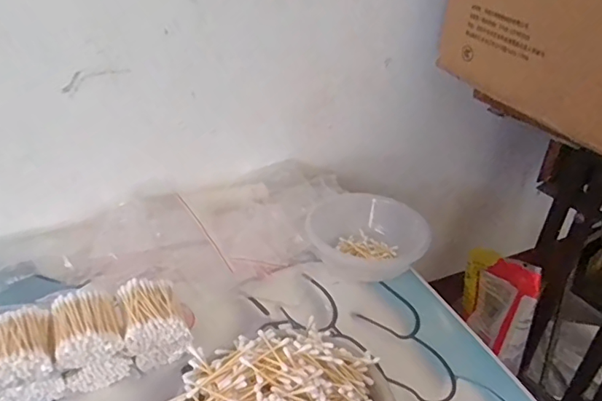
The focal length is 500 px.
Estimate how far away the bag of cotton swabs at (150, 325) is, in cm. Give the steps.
Edges: (135, 278), (168, 365)
Actual size ≈ 9.9 cm
Size in the image = √((168 - 135)² + (365 - 278)²) = 93 px
Distance from the camera = focal length · actual size / size in the image = 500 · 9.9 / 93 = 53.2 cm
